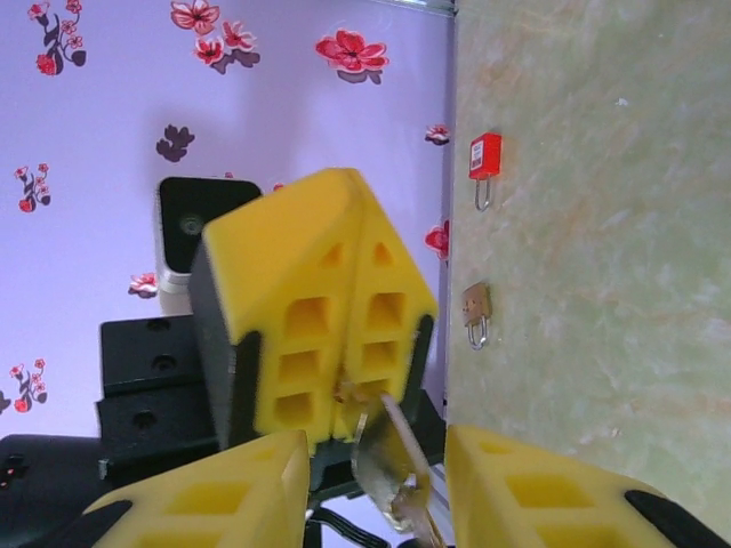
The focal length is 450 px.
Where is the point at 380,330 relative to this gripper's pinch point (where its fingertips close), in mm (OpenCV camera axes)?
(1, -24, 10)

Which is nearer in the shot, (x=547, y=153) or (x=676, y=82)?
(x=676, y=82)

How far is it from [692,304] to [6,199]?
767mm

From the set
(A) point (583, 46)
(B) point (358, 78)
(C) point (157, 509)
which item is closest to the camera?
(C) point (157, 509)

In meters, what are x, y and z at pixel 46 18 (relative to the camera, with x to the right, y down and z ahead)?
(-0.453, -0.360, 0.619)

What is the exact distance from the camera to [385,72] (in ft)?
2.39

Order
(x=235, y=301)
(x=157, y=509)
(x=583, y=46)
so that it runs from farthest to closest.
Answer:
(x=583, y=46) → (x=235, y=301) → (x=157, y=509)

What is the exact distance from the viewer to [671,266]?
0.922ft

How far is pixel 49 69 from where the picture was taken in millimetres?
616

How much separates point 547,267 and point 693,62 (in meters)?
0.19

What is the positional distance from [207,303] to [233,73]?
0.67 m

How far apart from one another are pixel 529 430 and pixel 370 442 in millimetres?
370

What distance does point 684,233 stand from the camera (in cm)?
27.3

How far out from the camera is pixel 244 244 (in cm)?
9.4

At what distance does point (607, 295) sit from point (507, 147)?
224mm

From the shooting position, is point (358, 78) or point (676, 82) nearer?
point (676, 82)

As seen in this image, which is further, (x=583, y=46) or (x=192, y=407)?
(x=583, y=46)

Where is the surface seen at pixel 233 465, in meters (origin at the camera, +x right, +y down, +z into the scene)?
(-0.023, 0.032, 0.074)

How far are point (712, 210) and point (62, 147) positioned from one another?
0.73m

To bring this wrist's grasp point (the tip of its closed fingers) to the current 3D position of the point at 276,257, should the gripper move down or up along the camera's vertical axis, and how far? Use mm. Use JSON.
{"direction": "up", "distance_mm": 40}

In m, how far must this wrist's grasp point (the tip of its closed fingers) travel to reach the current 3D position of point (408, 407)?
0.03

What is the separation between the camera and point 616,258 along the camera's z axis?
326 millimetres

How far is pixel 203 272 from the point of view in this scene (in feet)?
0.35

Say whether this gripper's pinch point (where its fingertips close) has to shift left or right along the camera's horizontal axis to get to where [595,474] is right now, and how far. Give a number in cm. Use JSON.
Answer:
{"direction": "right", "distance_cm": 3.4}

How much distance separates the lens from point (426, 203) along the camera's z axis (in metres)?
0.73

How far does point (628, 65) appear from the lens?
327 millimetres

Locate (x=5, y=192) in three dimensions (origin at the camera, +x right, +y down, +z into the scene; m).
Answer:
(-0.490, -0.111, 0.593)
